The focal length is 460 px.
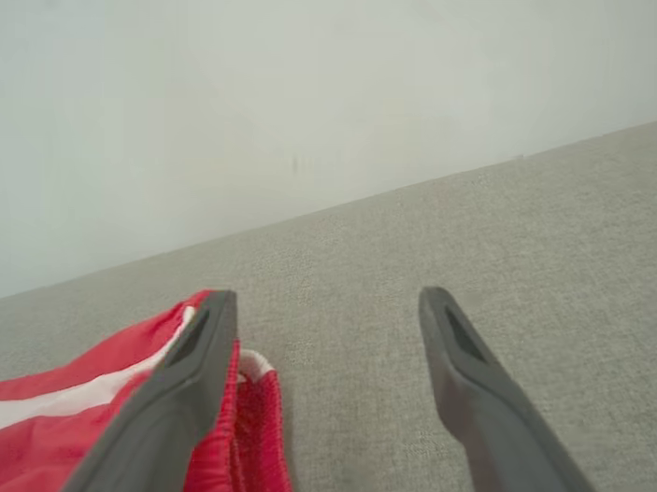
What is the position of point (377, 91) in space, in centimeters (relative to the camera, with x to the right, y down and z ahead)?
(5.7, -17.7, 54.1)

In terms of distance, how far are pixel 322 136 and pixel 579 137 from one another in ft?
1.006

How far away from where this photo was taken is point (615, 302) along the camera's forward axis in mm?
205

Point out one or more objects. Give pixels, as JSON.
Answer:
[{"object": "gathered elastic waistband", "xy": [249, 470]}]

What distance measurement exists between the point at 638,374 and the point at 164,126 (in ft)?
1.819

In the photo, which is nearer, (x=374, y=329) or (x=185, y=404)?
(x=185, y=404)

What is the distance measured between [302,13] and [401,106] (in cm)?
14.6

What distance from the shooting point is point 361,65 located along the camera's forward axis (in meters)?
0.530

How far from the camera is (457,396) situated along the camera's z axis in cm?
8.0

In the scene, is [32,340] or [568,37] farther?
[568,37]

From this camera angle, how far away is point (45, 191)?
0.629 metres

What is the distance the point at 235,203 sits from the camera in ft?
2.033

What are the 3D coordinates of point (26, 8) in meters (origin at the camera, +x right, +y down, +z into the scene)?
(-0.328, -0.259, 0.526)

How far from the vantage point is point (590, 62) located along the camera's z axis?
1.665 ft

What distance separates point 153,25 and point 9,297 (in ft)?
1.066

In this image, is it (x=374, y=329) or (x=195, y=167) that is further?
(x=195, y=167)

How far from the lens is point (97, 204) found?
0.634 m

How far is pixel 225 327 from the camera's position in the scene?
102mm
